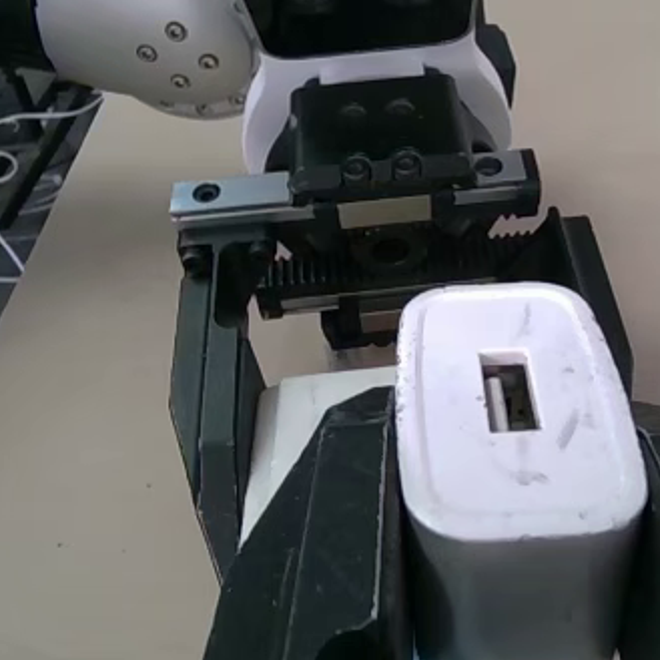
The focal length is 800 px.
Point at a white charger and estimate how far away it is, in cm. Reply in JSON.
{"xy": [520, 466], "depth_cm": 7.1}
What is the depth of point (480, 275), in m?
0.173
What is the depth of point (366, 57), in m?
0.151
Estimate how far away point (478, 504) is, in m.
0.068
